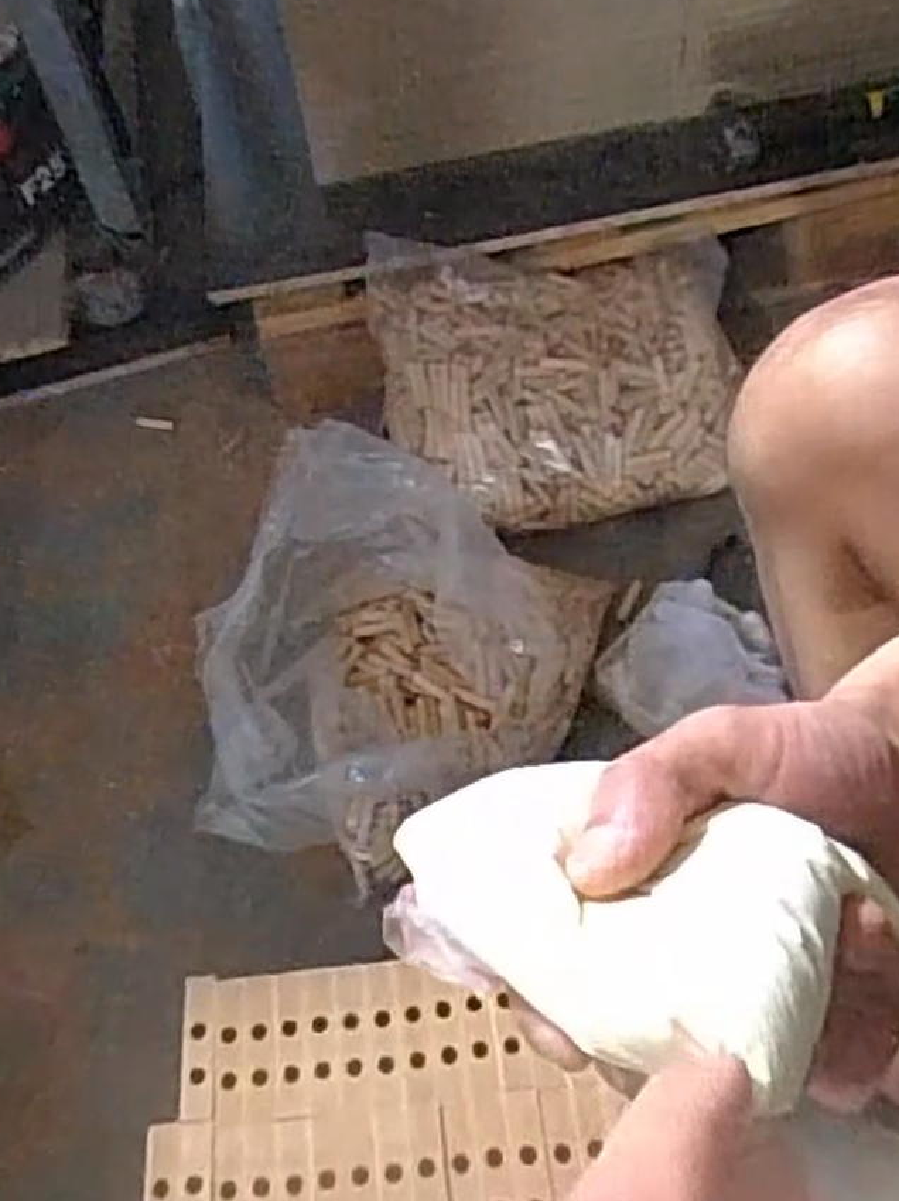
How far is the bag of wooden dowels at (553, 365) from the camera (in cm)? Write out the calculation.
Edge pixels: (384, 384), (739, 384)
Actual size ≈ 30.2 cm
Apparent size = 739 - 384 = 355 px
Focal length ≈ 1120 px
Depth = focal length · actual size / apparent size = 1120 · 30.2 / 355 = 95.3 cm
